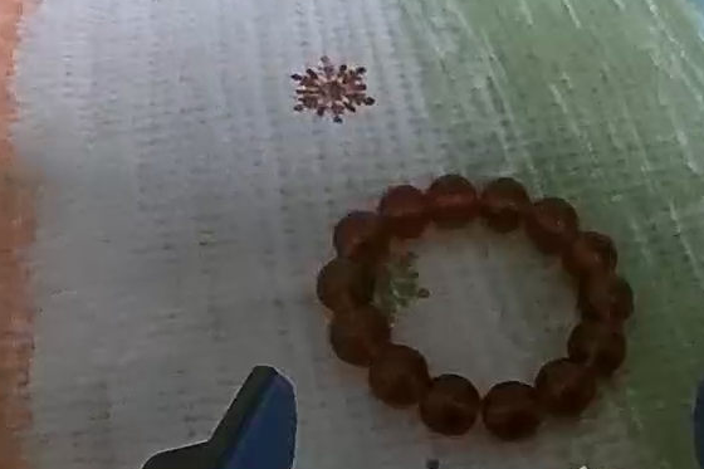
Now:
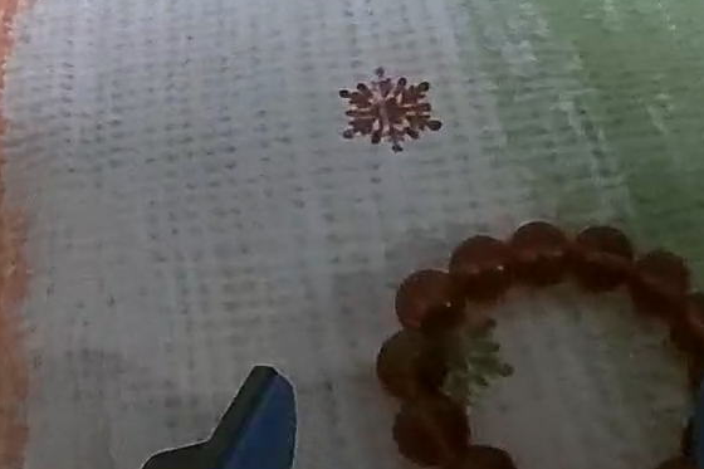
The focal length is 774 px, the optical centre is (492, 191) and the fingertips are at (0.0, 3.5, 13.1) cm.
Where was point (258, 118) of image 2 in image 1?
[225, 96]
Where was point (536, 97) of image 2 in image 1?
[454, 78]
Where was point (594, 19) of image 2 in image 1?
[508, 14]
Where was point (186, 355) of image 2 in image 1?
[168, 283]
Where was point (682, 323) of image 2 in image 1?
[571, 256]
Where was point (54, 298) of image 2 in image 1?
[58, 242]
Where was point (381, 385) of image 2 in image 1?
[319, 301]
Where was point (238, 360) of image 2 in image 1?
[210, 287]
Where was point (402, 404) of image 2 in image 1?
[335, 315]
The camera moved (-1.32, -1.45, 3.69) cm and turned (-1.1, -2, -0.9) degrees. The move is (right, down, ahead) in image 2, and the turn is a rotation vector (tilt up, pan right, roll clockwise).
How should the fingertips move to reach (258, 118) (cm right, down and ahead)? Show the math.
Match in image 1: (225, 96)
Lens distortion: too large to triangulate
Estimated depth ≈ 16.9 cm
Right of the camera ≈ -5.3 cm
Down from the camera ≈ -1.6 cm
Offset = (right, down, depth) - fingertips = (-5.3, -1.6, 16.9) - (0.0, 3.5, 13.1) = (-5.3, -5.1, 3.8) cm
Would closing now pinch that exact spot? no
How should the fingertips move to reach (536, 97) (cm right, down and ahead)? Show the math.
Match in image 1: (454, 78)
Lens distortion: small
Without the rotation = (454, 78) rotated by (1.1, 2, 0.9) degrees = (483, 63)
Disparity in x = 483 - 536 = -53 px
Pixels from centre = 483 - 492 = -9 px
Depth = (focal length * move right - pixels from centre * move ahead) / disparity = (774 * (-1.32) - (-9) * 3.69) / (-53) = (-1021.68 - (-33.21)) / (-53) = -988.47 / (-53) = 18.7 cm
Right of the camera = (x - centre x) * depth / focal length = (536 - 492) * 18.7 / 774 = 1.1 cm
Down from the camera = (y - centre y) * depth / focal length = (97 - 191) * 18.7 / 774 = -2.3 cm
Offset = (right, down, depth) - fingertips = (1.1, -2.3, 18.7) - (0.0, 3.5, 13.1) = (1.1, -5.8, 5.6) cm
Would closing now pinch that exact spot? no
